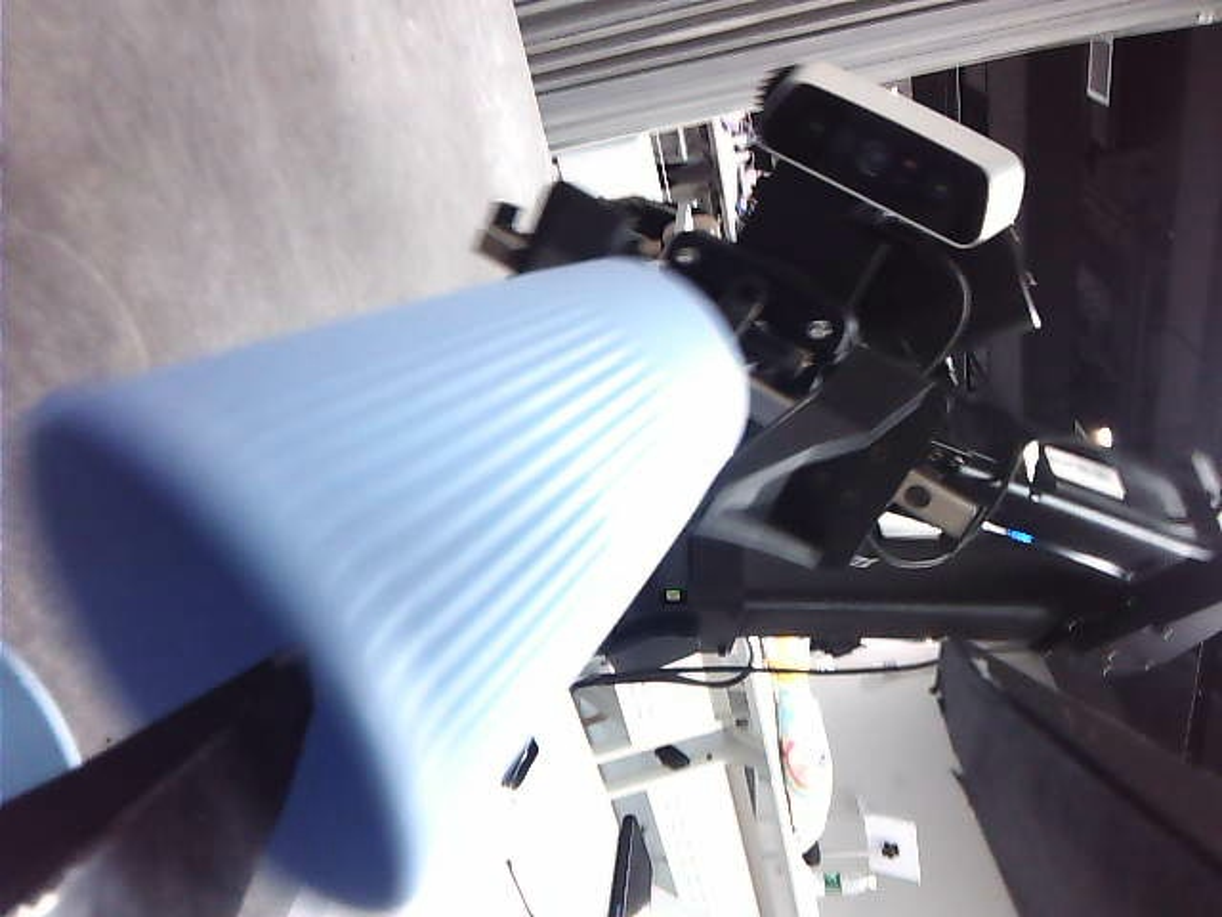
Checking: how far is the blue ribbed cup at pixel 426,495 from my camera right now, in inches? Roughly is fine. About 5 inches from the camera.
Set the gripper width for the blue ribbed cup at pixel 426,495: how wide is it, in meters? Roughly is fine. I'd say 0.10 meters.
